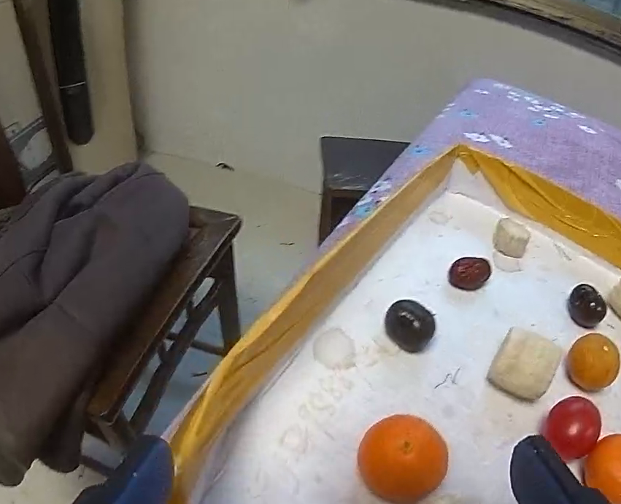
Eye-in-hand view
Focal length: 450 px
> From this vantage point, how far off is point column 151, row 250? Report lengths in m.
Roughly 0.62 m.
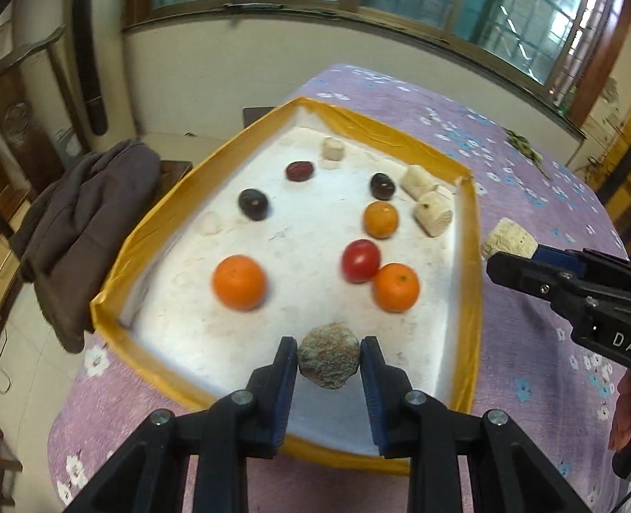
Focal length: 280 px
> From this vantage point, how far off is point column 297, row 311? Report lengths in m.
Roughly 0.18 m.
